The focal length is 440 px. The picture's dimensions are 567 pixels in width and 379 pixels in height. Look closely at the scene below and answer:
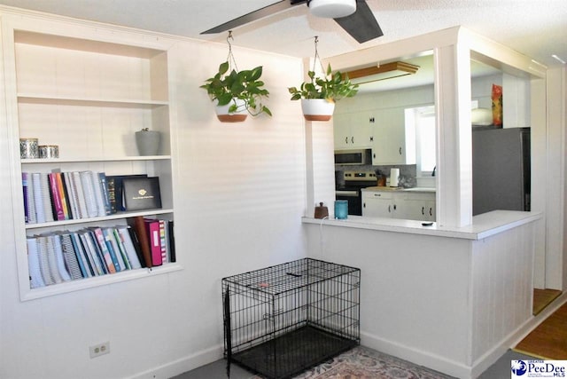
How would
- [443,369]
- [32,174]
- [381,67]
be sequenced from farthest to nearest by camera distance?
[381,67], [443,369], [32,174]

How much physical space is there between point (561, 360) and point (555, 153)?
6.75 ft

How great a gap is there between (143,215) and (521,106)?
12.3 ft

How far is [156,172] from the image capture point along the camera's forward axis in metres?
2.99

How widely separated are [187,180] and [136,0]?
1174 millimetres

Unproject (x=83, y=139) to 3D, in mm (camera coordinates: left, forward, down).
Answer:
(1223, 2691, -304)

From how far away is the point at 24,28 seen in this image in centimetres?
228

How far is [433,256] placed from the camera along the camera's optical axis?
2.88m

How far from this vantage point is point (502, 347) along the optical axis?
306cm

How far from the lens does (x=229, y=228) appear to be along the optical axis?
320 centimetres

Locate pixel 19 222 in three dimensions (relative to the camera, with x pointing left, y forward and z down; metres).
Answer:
(1.38, 2.30, 0.17)

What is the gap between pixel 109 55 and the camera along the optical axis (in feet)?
9.14

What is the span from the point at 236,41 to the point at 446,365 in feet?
8.36

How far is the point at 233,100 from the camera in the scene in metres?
2.83

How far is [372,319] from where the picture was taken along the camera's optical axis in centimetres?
324

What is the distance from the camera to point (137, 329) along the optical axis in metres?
2.74

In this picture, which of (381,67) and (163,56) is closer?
(163,56)

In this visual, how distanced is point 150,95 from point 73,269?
122cm

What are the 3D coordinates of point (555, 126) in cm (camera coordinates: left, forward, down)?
(-257, 414, -59)

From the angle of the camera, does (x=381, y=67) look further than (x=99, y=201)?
Yes

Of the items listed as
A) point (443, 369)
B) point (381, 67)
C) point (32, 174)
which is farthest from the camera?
point (381, 67)

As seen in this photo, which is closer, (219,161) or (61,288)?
(61,288)

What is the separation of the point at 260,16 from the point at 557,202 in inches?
141
